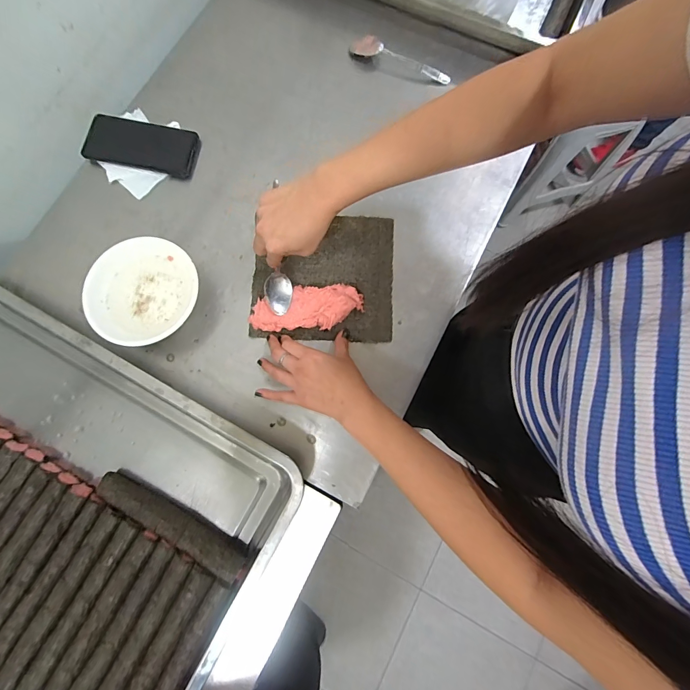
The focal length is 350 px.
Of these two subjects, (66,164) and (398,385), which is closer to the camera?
(398,385)

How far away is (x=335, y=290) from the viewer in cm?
47.5

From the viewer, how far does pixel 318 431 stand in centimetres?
46.2

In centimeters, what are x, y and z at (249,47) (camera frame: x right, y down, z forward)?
(-16.3, -50.4, 55.6)

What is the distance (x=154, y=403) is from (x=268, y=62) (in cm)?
57.3

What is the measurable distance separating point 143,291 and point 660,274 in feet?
1.719

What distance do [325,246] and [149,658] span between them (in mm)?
526

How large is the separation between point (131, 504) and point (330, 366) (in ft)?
0.953

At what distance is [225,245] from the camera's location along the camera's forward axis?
0.500 meters

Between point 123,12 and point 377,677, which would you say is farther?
point 377,677

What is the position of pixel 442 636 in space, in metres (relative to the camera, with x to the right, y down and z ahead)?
(0.298, 0.899, 1.137)

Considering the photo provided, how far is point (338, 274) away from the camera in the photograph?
49.6cm

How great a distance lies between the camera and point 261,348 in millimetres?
476

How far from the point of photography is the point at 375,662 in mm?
1110

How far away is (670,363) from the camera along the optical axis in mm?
151

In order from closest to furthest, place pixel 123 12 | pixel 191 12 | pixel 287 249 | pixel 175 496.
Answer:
pixel 287 249 → pixel 175 496 → pixel 123 12 → pixel 191 12

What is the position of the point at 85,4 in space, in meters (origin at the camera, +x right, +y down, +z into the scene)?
(-0.366, -0.479, 0.450)

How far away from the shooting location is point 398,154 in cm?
31.7

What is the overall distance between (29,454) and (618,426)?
1.912 feet

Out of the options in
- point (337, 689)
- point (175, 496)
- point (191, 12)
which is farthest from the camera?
point (337, 689)

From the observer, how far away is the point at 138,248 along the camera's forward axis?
1.502ft

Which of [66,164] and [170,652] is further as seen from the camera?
[66,164]

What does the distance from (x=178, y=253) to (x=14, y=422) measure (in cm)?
31.9
